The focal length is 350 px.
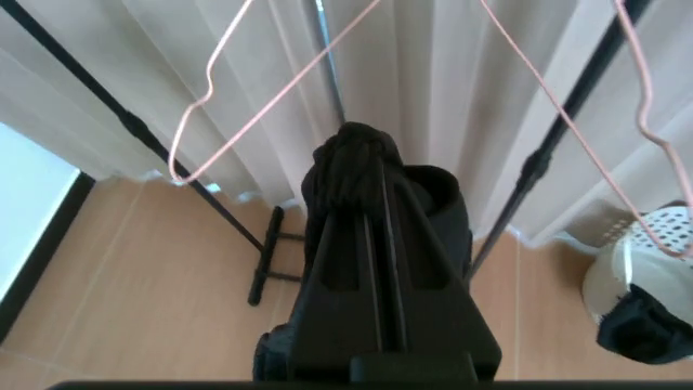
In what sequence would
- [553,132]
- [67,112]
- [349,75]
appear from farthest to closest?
[67,112] > [349,75] > [553,132]

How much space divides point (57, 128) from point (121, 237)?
0.53m

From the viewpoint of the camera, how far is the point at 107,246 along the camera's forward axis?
1568mm

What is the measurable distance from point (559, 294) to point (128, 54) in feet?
4.81

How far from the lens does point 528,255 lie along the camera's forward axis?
1280 mm

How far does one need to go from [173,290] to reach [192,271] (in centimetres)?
10.1

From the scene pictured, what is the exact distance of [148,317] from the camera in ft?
4.50

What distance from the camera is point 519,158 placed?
0.81m

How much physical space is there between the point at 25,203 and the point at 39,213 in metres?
0.08

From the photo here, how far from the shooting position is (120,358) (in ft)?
4.28

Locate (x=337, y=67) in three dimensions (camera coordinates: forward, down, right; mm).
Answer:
(653, -234, -16)

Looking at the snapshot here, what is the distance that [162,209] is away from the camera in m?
1.62

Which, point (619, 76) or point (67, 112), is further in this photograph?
point (67, 112)

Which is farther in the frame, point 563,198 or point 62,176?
point 62,176

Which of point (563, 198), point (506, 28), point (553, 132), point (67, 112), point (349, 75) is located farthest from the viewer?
point (67, 112)

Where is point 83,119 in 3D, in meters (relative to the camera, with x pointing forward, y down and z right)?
(1.189, -0.254, -0.896)

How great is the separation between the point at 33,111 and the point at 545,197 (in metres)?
1.68

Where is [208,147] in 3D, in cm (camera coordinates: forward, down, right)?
(118.7, -15.6, -46.4)

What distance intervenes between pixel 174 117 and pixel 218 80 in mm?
311

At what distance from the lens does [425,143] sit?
32.13 inches

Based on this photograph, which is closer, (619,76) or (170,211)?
(619,76)

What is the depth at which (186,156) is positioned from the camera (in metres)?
1.21

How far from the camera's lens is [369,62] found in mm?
677
